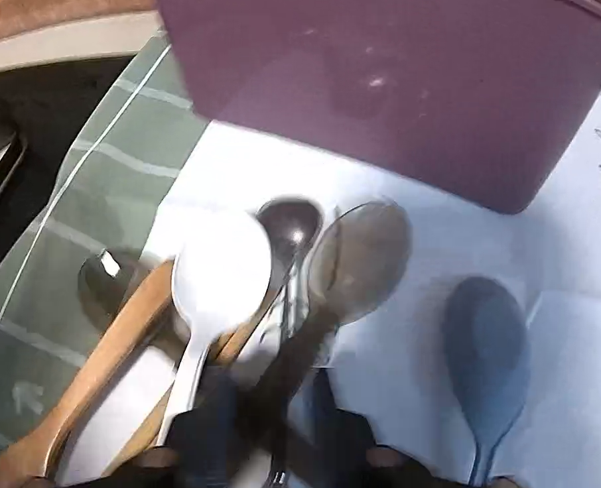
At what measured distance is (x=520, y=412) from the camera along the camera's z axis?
0.112m

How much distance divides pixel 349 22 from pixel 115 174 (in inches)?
4.92

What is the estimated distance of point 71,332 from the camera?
145 mm

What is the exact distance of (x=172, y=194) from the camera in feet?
0.588

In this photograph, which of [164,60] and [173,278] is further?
[164,60]

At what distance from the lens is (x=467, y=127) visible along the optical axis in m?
0.138

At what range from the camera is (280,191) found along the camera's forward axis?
176mm

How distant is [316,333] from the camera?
0.143 meters

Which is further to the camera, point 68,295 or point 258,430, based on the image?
point 68,295

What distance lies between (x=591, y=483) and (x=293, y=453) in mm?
118

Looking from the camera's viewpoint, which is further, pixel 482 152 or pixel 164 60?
pixel 164 60

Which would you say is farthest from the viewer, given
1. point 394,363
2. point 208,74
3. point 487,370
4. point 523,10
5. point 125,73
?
point 125,73

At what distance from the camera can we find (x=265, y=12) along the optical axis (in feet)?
0.432

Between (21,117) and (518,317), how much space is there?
1.008 ft

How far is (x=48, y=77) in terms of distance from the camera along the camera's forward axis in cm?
24.6

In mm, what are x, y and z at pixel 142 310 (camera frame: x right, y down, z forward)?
(-59, 24, 142)

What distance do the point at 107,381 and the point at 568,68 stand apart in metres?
0.195

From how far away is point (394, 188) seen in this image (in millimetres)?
174

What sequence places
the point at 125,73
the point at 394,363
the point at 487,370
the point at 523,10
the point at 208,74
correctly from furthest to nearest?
the point at 125,73 → the point at 208,74 → the point at 394,363 → the point at 487,370 → the point at 523,10

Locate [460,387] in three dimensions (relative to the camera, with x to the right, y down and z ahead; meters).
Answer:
(0.053, 0.045, 0.120)

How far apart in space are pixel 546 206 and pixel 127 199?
19.4cm

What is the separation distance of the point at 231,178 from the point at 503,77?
4.77 inches

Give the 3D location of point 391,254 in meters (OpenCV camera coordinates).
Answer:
(0.036, 0.004, 0.158)
